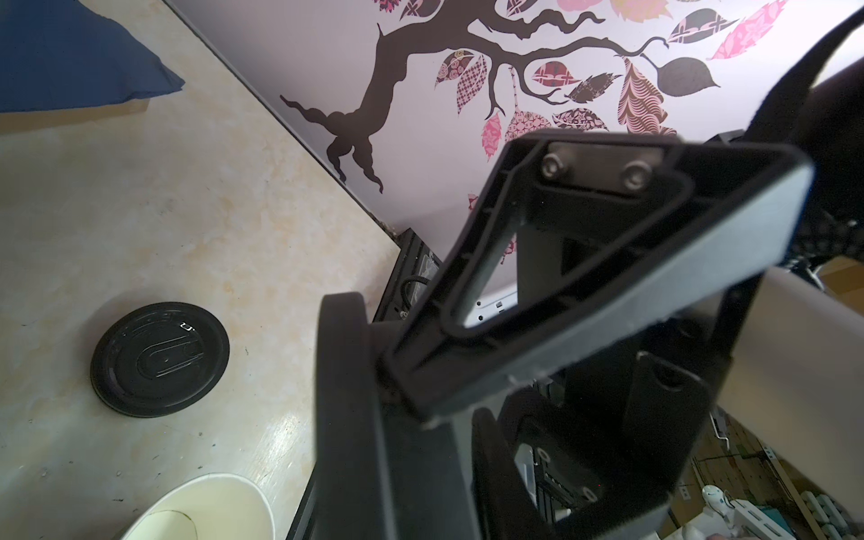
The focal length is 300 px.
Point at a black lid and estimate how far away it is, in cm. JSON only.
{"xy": [160, 357], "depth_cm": 27.3}
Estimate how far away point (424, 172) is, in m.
0.650
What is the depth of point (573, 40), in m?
0.486
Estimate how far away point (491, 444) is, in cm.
7.7
